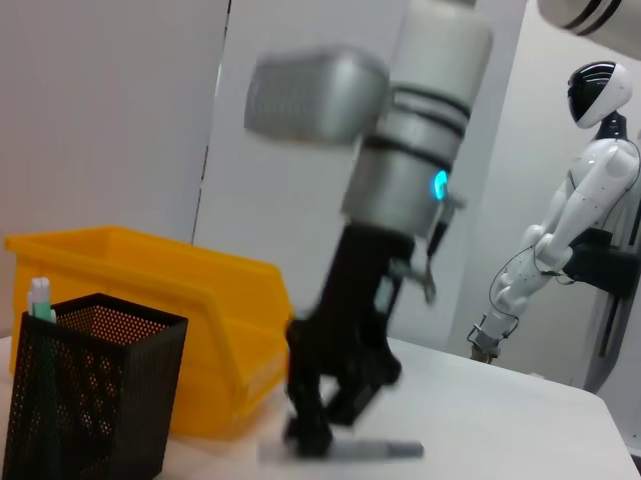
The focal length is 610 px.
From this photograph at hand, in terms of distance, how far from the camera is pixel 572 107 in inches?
80.37

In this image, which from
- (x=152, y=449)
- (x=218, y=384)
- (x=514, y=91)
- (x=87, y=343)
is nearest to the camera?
(x=87, y=343)

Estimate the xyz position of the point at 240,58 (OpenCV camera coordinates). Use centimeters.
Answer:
(-10.4, -26.4, 87.7)

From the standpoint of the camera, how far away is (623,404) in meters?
1.918

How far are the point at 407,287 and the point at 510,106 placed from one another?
1925 mm

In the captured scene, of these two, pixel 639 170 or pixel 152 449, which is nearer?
pixel 152 449

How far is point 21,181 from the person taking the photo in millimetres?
582

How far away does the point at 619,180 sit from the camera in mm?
1785

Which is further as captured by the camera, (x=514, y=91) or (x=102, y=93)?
(x=514, y=91)

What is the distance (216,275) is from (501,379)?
392 mm

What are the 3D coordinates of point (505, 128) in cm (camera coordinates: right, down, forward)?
(79.8, -47.6, 255.7)

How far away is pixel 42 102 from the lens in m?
0.585

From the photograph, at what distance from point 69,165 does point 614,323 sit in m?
1.835

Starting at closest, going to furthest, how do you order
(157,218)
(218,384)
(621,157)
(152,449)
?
1. (152,449)
2. (218,384)
3. (157,218)
4. (621,157)

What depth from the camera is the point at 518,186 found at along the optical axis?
2.567m

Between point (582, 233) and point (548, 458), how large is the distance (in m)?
1.524

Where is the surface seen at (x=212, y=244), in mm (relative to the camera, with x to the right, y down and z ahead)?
(-152, 3, 918)

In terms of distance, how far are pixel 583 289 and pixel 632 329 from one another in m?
0.694

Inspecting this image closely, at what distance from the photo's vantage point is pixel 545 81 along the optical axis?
250.4 cm

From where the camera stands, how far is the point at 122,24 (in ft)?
2.203

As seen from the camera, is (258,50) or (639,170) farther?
(639,170)

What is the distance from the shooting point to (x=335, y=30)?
84.2 cm

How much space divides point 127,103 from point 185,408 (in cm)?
39.5
